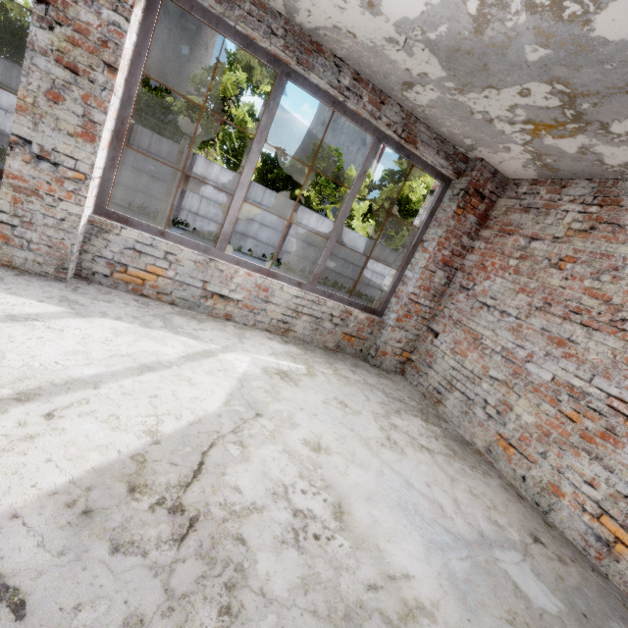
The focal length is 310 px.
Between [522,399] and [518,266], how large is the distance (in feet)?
5.25

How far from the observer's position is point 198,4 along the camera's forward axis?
9.55 ft

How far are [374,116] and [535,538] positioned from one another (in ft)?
14.4

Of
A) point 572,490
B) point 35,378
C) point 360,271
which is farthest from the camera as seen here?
point 360,271

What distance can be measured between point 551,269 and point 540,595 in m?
2.99

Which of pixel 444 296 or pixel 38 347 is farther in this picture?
pixel 444 296

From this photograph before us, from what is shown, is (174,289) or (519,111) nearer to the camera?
(519,111)

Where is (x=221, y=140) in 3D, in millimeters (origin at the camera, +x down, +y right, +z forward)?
(-9446, -5057, 17125)

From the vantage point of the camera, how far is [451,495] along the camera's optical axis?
260 centimetres

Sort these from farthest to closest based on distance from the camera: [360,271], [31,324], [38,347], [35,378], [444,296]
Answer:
[360,271] > [444,296] > [31,324] > [38,347] > [35,378]

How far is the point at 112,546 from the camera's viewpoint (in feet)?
4.19

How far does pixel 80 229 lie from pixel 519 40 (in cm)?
394

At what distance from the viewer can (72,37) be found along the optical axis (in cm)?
252

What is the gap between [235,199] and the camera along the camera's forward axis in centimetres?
363

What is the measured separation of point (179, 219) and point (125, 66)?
15040mm

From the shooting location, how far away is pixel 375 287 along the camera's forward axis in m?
22.0

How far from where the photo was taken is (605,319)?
2953 mm

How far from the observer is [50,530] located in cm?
124

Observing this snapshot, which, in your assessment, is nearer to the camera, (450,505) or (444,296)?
(450,505)

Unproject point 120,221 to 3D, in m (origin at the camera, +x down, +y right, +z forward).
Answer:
(-0.99, -2.07, 3.35)

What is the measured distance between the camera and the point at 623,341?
2799 mm

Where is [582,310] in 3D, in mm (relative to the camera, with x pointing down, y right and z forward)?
(-34, 2683, 3139)

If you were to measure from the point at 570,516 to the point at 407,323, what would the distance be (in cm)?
269
